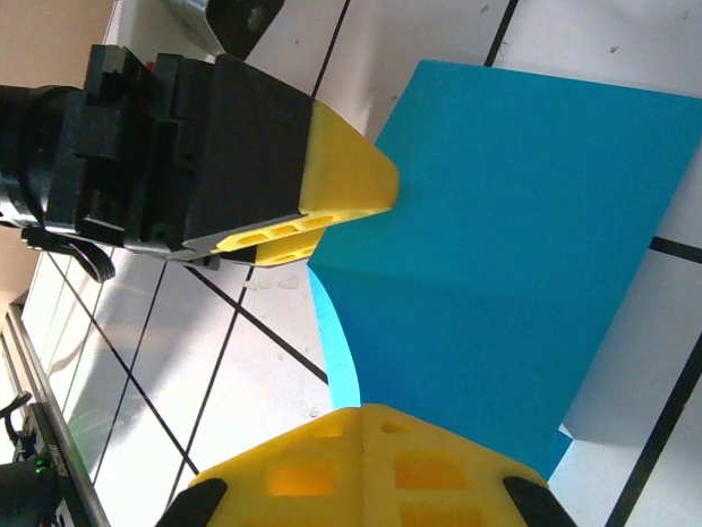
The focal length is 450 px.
<question>Find the depth of pixel (318, 51). [centimetres]</question>
<answer>24.9 centimeters</answer>
<question>Find the depth of the paper located at (521, 239). [centimetres]</question>
<answer>13.5 centimeters</answer>
<question>Find the depth of pixel (258, 411). [centimetres]</question>
<answer>23.4 centimeters</answer>
<question>Find the depth of pixel (181, 66). [centimetres]</question>
<answer>13.9 centimeters</answer>
<question>Find the depth of pixel (428, 360). [centimetres]</question>
<answer>12.9 centimeters</answer>
<question>Find the depth of pixel (444, 109). [centimetres]</question>
<answer>16.3 centimeters</answer>
<question>If you measured from the camera, would pixel (17, 447) or pixel (596, 306) be closer?</question>
<answer>Pixel (596, 306)</answer>
<question>Distance from pixel (318, 51) to the paper located at (521, 239)? [centimetres]</question>
<answer>17.3 centimeters</answer>
